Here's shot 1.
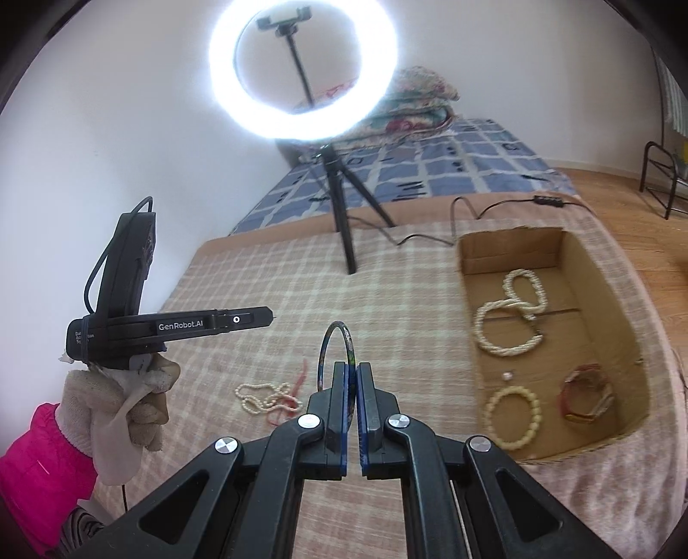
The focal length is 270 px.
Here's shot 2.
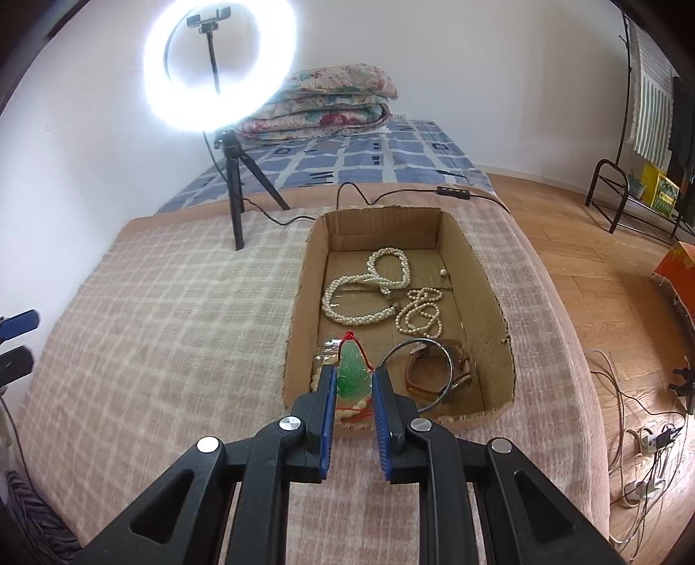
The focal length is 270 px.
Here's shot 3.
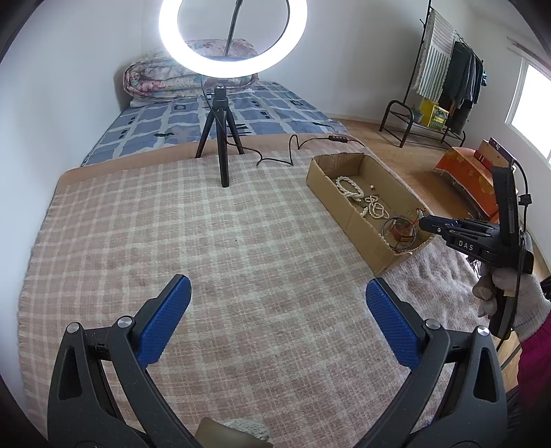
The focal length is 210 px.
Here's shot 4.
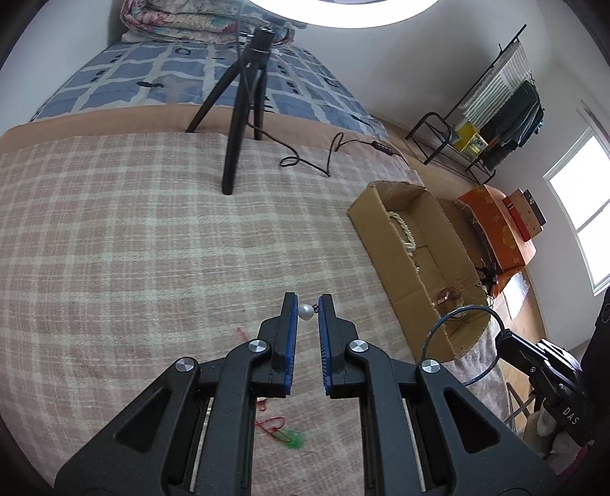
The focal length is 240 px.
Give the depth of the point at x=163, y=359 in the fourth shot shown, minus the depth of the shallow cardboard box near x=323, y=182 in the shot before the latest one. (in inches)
-9.1 in
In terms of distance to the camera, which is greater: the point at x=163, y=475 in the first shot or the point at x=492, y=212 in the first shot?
The point at x=492, y=212 in the first shot
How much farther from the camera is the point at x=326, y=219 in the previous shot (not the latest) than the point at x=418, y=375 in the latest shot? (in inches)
12.7 in
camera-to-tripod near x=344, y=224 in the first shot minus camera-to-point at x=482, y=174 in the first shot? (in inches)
-6.6 in
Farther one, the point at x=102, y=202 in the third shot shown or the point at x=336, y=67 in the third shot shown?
The point at x=336, y=67 in the third shot shown
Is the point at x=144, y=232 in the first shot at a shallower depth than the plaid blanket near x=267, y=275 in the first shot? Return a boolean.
True
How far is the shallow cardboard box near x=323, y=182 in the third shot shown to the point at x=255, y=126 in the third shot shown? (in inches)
16.8 in
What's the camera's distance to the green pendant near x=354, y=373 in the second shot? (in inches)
4.9 in
